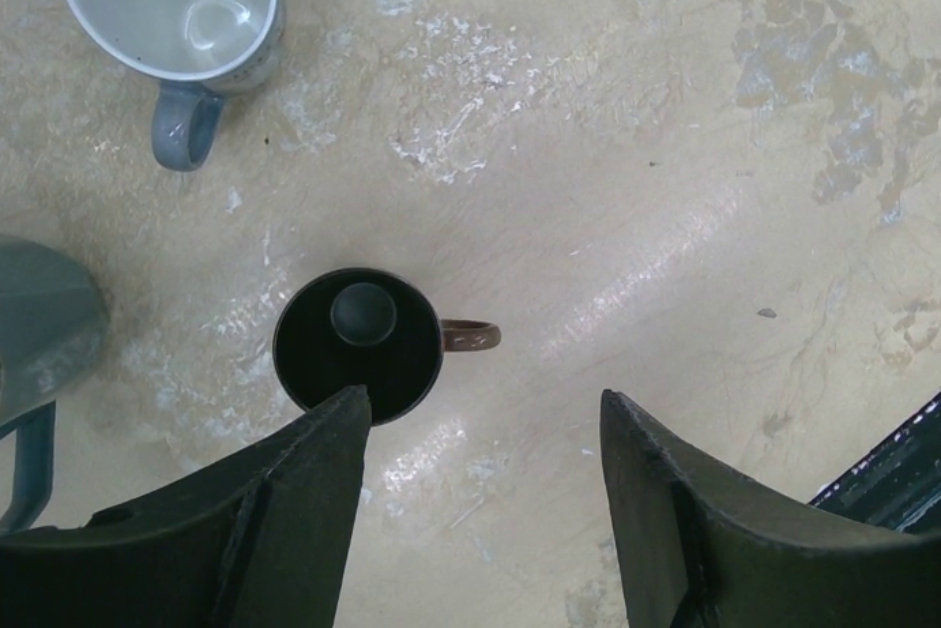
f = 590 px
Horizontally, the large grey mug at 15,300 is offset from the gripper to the left.
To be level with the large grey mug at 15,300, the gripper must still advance 57 mm.
